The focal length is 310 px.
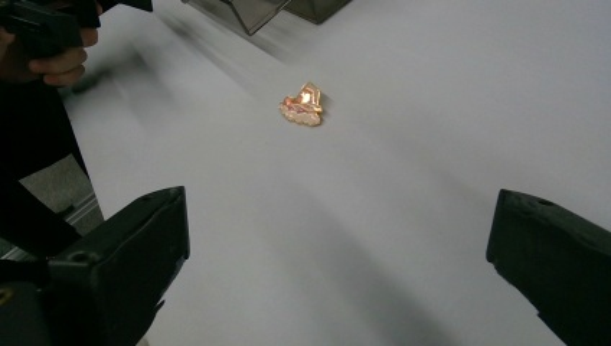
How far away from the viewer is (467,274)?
14.7cm

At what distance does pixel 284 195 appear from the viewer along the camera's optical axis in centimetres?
20.4

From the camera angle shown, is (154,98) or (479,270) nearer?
(479,270)

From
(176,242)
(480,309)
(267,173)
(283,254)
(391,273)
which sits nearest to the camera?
(176,242)

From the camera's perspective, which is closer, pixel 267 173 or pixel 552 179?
pixel 552 179

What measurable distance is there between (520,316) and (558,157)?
8.4 centimetres

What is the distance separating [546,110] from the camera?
176 mm

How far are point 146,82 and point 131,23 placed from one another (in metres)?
0.160

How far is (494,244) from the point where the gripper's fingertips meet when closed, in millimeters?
53

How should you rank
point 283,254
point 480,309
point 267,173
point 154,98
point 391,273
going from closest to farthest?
point 480,309, point 391,273, point 283,254, point 267,173, point 154,98

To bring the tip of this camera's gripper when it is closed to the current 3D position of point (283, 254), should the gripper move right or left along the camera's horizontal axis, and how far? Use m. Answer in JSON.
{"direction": "left", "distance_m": 0.021}

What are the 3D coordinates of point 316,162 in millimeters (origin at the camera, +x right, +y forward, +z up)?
(8, 209, 7)

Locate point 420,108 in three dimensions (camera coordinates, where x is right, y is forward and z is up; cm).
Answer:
(7.5, 20.4, 4.2)

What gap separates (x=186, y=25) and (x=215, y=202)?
10.37 inches

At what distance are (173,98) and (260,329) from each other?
0.230 metres

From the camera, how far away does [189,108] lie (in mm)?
285

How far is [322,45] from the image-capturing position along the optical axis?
10.78 inches

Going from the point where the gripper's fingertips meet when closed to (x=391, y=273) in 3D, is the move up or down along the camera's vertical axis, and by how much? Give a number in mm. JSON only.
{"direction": "down", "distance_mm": 44}

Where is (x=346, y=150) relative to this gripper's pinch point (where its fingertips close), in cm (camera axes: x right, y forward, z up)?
(1.9, 9.4, 2.1)

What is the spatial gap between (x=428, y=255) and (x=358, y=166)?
0.067 meters

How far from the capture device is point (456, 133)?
0.187 metres

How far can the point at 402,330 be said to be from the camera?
0.144 metres

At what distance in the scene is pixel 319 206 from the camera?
0.628 ft

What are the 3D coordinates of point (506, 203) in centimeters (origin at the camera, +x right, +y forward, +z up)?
(5.1, 7.9, -0.8)

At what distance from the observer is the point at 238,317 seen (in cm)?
17.2

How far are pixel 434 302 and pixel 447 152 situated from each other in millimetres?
84

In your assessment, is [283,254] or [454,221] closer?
[454,221]
